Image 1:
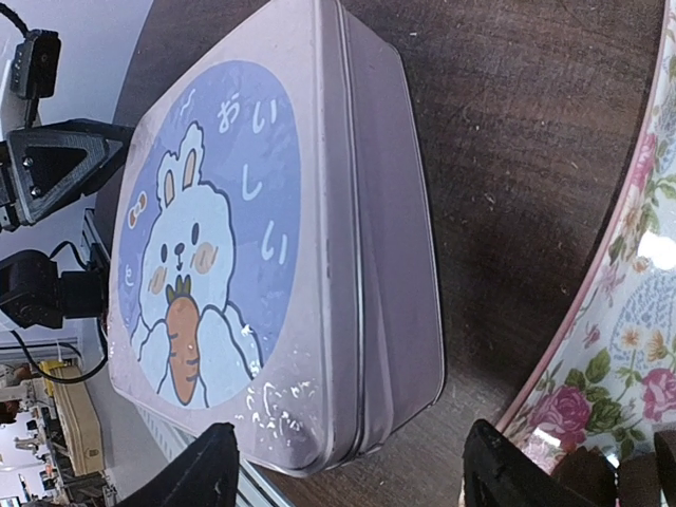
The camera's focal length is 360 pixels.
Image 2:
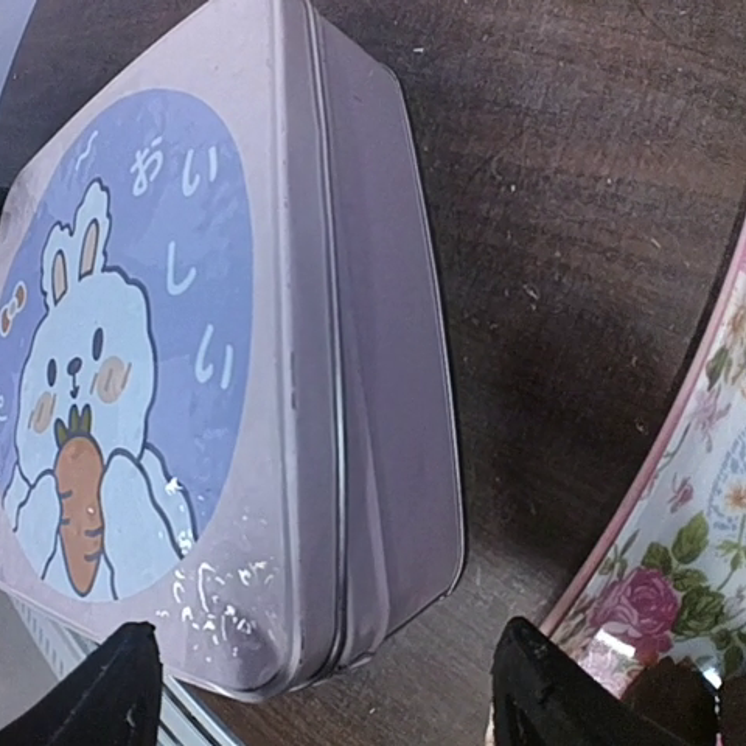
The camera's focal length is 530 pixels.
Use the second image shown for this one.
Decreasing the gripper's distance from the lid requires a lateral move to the left.
